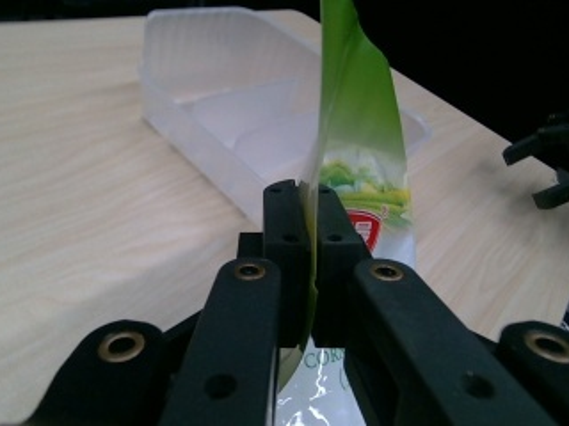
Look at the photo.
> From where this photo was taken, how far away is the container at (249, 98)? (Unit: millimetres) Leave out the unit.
351
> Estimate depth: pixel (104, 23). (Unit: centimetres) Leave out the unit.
48.5
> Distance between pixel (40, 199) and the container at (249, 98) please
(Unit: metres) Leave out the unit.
0.191
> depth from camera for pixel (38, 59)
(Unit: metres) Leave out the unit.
0.386
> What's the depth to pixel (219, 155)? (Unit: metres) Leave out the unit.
0.298
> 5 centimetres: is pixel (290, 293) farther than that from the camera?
yep
